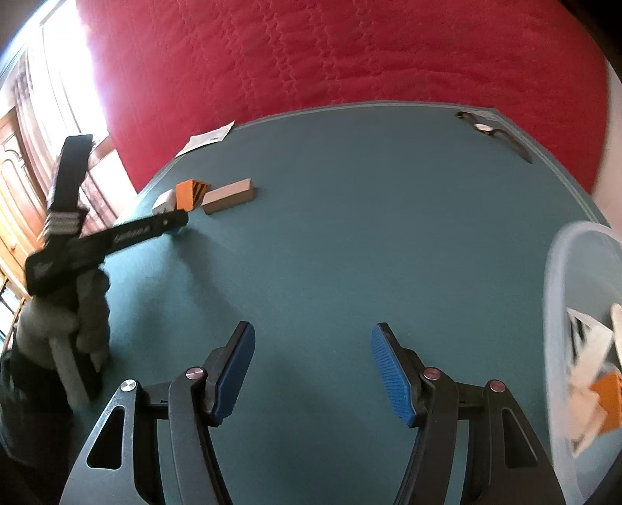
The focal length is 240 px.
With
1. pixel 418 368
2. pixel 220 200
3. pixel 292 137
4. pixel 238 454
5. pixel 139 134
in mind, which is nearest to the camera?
pixel 418 368

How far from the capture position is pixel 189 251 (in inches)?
8.59

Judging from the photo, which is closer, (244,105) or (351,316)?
(351,316)

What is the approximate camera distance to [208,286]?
0.18 meters

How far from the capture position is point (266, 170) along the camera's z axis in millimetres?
287

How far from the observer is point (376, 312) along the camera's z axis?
0.14 m

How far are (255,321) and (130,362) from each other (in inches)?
4.96

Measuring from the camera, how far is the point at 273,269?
7.05 inches

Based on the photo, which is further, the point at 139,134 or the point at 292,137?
the point at 139,134

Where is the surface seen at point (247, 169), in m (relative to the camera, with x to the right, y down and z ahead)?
(-0.090, -0.131, 0.305)

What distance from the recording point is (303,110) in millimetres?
459

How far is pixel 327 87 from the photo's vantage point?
0.42 metres

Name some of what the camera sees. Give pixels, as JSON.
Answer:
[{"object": "clear plastic bowl", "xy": [556, 280]}]

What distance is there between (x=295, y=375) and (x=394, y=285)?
0.08 meters

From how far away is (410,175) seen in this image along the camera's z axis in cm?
22.0

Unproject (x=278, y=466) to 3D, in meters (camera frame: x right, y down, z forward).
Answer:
(-0.018, 0.104, 0.091)

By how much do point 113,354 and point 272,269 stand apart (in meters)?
0.18

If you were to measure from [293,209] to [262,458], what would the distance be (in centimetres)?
20.0
